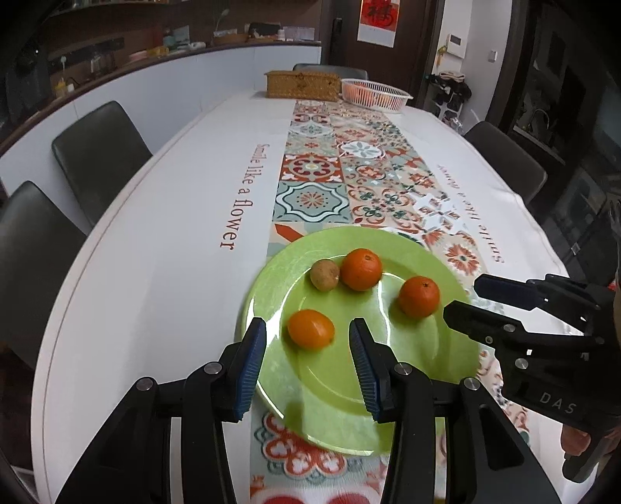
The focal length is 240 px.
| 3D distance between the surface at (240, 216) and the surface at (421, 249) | 8.6 inches |
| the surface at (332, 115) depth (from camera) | 22.4 inches |
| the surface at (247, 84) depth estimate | 52.1 inches |
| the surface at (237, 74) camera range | 49.1 inches |
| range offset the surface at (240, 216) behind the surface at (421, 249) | 1.8 inches |
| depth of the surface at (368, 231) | 10.0 inches |
